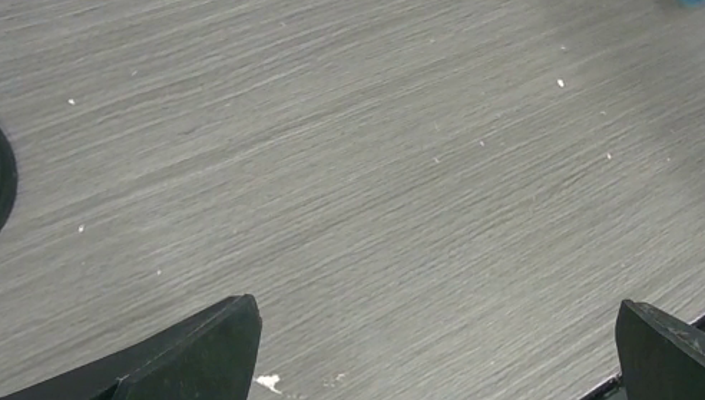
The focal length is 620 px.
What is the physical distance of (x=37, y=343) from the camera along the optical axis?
0.331m

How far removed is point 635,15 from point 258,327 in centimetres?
41.9

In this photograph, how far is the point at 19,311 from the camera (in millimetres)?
334

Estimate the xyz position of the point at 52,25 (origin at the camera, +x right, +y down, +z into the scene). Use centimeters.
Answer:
(-16.6, -9.8, 38.1)

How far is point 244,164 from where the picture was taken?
1.227ft

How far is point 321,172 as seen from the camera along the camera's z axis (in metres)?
0.379

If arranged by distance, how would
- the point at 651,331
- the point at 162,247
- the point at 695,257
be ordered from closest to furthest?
the point at 651,331 → the point at 162,247 → the point at 695,257

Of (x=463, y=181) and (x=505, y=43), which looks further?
(x=505, y=43)

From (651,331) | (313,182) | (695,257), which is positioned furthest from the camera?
(695,257)

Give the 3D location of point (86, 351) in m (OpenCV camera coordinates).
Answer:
(-0.133, 0.078, 0.333)

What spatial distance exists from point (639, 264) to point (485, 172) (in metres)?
0.124

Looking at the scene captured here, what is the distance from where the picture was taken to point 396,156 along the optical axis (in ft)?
1.278

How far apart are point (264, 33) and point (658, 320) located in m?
0.331

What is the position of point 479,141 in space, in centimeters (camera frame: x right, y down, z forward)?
(8.4, -3.9, 40.2)

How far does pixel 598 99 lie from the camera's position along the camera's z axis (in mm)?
427

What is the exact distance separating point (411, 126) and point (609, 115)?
148mm

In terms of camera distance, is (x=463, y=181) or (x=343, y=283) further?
(x=463, y=181)

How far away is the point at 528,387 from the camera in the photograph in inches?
14.15

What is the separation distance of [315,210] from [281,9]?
5.22 inches

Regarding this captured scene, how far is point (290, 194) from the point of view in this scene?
0.373m

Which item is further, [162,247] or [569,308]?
[569,308]

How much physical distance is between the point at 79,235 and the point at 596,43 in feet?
1.182

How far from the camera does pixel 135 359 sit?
107 millimetres
